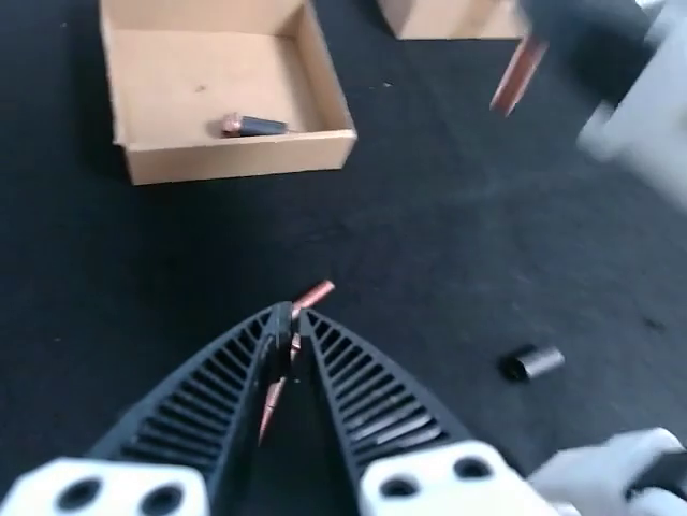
What's the depth to the sleeve at pixel [532, 362]?
(A) 0.16 m (B) 0.33 m
(B) 0.33 m
Less than 0.2 m from the camera: is that where the bolts at pixel [313, 294] is?
(A) Yes (B) No
(B) No
What distance is the spot at pixel [418, 213] from the camera at?
(A) 0.38 m (B) 0.12 m (C) 0.07 m (D) 0.21 m
(A) 0.38 m
camera distance: the spot at pixel [177, 36] less than the spot at pixel [200, 297]?
(A) Yes (B) No
(B) No
Can you tell me whether the spot at pixel [189, 182] or the spot at pixel [352, 354] is closer to the camera?
(A) the spot at pixel [189, 182] (B) the spot at pixel [352, 354]
(B) the spot at pixel [352, 354]
Compute the depth of the spot at pixel [461, 175] in camera coordinates.
(A) 0.41 m (B) 0.05 m (C) 0.21 m (D) 0.10 m
(A) 0.41 m
Is the camera more than 0.1 m away from the spot at pixel [198, 315]?
(A) No (B) Yes
(B) Yes
